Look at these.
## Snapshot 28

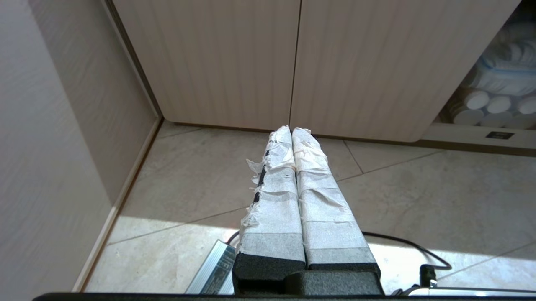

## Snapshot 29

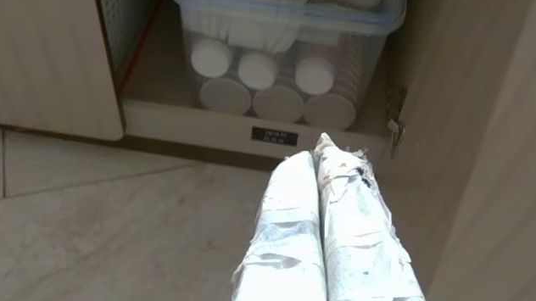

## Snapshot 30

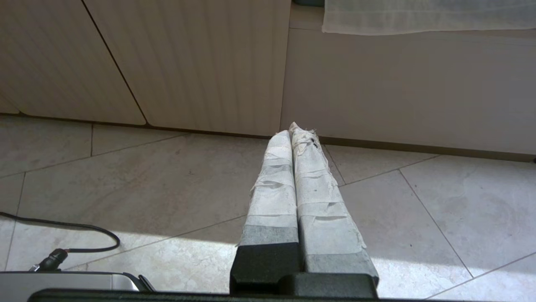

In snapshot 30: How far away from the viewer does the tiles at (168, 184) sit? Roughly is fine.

32 inches

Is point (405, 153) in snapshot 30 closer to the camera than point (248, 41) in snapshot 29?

No

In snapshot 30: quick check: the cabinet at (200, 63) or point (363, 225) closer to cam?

The cabinet at (200, 63)

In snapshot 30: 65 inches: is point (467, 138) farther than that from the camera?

No

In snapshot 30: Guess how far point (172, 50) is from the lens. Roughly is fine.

25 inches

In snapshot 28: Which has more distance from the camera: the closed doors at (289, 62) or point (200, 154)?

Point (200, 154)

